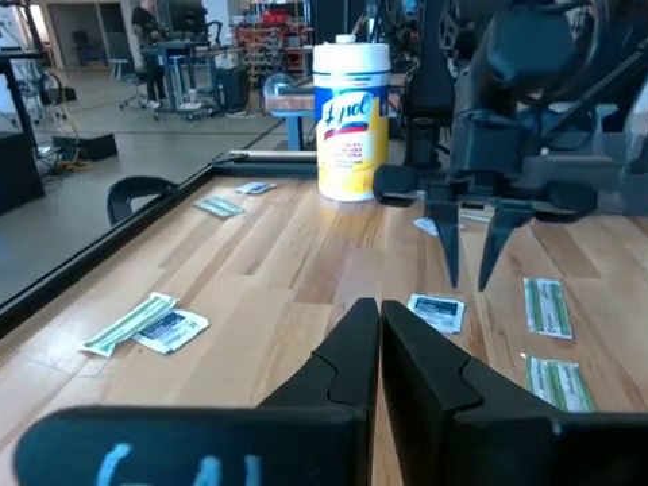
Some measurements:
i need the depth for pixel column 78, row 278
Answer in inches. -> The camera is separated from pixel column 78, row 278 by 18.5in.
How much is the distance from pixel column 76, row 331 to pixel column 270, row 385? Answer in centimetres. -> The vector from pixel column 76, row 331 to pixel column 270, row 385 has a length of 19.5cm.
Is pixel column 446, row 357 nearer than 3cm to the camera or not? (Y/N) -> N.
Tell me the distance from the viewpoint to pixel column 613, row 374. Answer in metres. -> Pixel column 613, row 374 sits 0.308m from the camera.
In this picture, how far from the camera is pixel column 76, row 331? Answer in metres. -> The range from the camera to pixel column 76, row 331 is 0.392m.
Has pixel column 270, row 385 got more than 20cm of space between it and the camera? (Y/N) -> Y.
